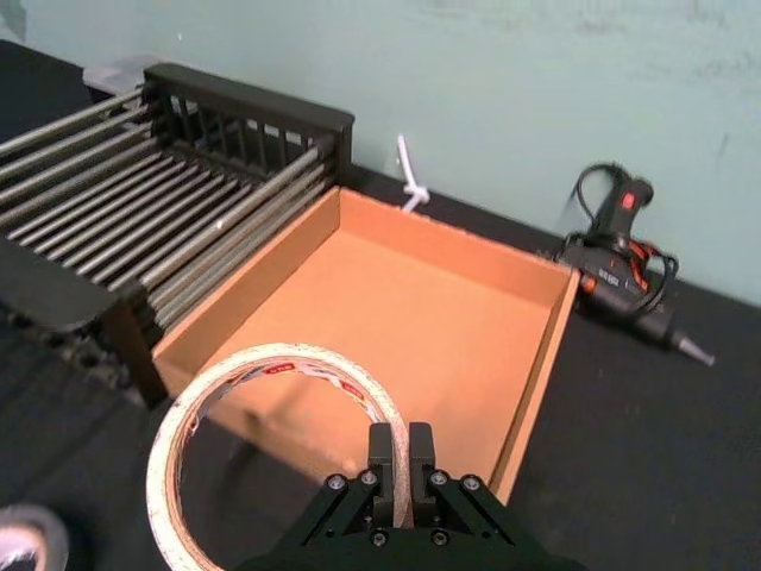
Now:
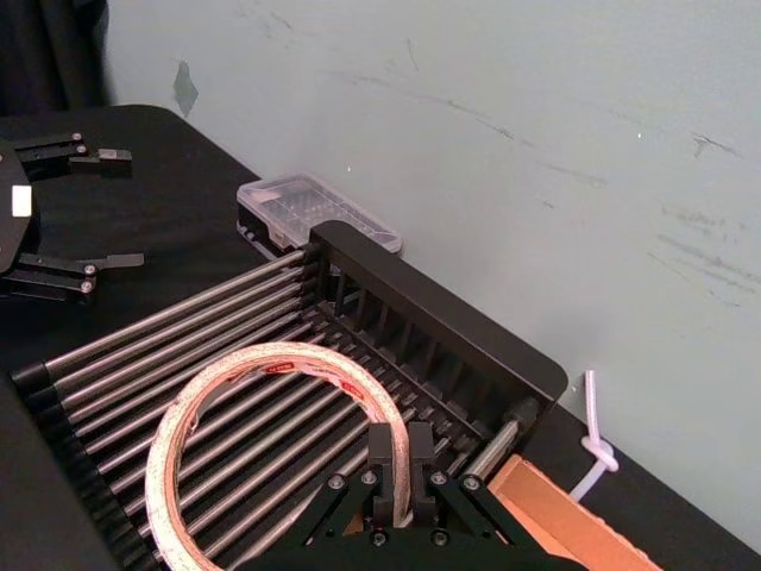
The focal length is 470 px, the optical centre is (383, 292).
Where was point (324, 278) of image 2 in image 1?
[171, 117]
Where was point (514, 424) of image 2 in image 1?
[314, 149]
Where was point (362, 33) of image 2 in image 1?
out of view
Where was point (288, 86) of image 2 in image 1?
out of view
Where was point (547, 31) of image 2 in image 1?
out of view
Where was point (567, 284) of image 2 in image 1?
[362, 68]
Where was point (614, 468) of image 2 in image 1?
[426, 199]
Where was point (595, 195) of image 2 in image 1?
out of view
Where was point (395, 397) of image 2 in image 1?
[247, 188]
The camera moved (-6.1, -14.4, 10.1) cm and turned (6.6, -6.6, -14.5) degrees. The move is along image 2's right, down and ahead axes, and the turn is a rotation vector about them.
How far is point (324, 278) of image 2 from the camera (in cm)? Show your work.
Same point in image 1: (171, 117)
Lens distortion: small
With the camera's turn undone = (171, 117) rotated by (-6.6, 6.6, 14.5) degrees = (279, 144)
Shift in y = 144 - 278 = -134 px
Pixels from centre = 144 - 292 = -148 px
Depth = (focal length * move down - pixels from centre * move ahead) / shift = (470 * (-14.4) - (-148) * 10.1) / (-134) = (-6768 - (-1494.8)) / (-134) = -5273.2 / (-134) = 39.4 cm
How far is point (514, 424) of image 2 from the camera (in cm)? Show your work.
Same point in image 1: (314, 149)
Lens distortion: small
With the camera's turn undone = (314, 149) rotated by (-6.6, 6.6, 14.5) degrees = (399, 201)
Shift in y = 201 - 424 = -223 px
Pixels from centre = 201 - 292 = -91 px
Depth = (focal length * move down - pixels from centre * move ahead) / shift = (470 * (-14.4) - (-91) * 10.1) / (-223) = (-6768 - (-919.1)) / (-223) = -5848.9 / (-223) = 26.2 cm
